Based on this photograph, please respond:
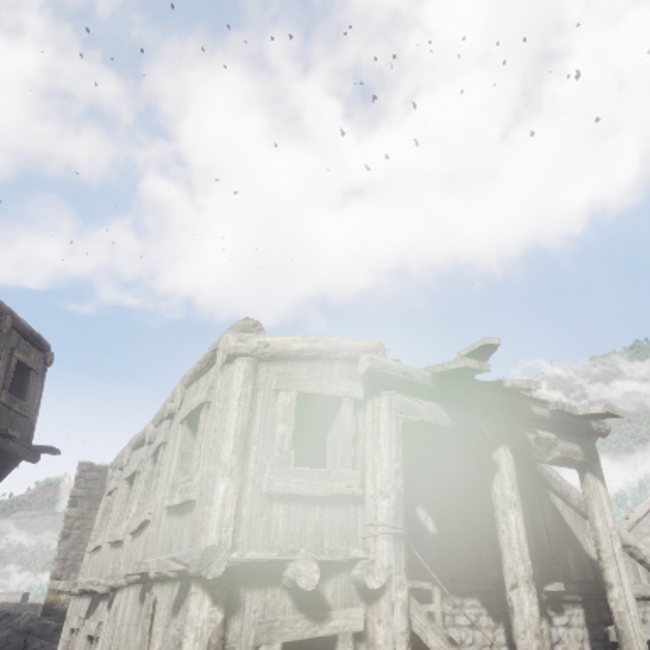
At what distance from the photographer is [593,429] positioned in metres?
9.36

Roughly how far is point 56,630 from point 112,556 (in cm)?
1148

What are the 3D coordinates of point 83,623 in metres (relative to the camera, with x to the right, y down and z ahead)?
(-4.64, 5.84, 11.15)

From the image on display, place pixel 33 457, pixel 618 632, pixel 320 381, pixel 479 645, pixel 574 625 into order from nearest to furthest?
pixel 320 381 → pixel 618 632 → pixel 479 645 → pixel 574 625 → pixel 33 457

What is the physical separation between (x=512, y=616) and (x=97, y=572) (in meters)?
8.35

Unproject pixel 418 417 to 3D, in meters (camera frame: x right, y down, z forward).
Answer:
(1.40, 1.33, 7.73)

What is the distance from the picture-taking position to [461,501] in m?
10.3

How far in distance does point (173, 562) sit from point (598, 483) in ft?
23.6

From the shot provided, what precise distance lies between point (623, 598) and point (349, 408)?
5.51 m

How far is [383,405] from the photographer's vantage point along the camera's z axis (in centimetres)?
761

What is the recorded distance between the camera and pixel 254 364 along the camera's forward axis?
23.4 feet

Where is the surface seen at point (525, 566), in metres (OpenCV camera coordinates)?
(2.90, 3.44, 7.56)

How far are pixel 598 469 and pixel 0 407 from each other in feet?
44.3

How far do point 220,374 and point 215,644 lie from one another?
3.06m

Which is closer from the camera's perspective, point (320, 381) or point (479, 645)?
point (320, 381)

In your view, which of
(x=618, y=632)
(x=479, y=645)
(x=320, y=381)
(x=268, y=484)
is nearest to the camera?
(x=268, y=484)

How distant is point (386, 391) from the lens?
7.70 metres

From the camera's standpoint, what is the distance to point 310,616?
6.09 metres

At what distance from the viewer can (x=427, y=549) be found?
939cm

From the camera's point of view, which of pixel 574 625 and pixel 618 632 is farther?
pixel 574 625

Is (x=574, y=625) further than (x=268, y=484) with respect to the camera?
Yes

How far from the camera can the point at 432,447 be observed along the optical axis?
10454mm

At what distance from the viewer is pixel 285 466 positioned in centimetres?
669
